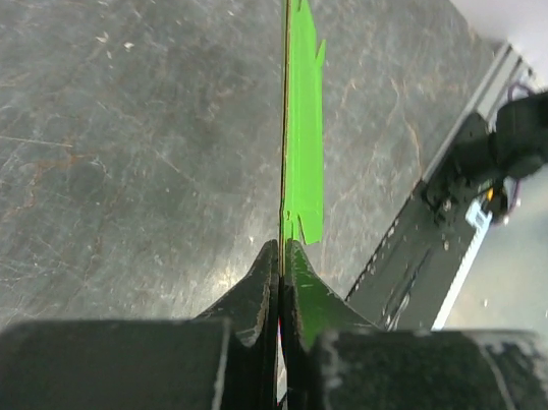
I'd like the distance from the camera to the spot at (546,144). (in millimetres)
429
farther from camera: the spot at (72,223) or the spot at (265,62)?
spot at (265,62)
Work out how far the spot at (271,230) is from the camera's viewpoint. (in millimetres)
425
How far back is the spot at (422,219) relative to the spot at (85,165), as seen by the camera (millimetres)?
150
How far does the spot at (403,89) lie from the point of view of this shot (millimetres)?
558
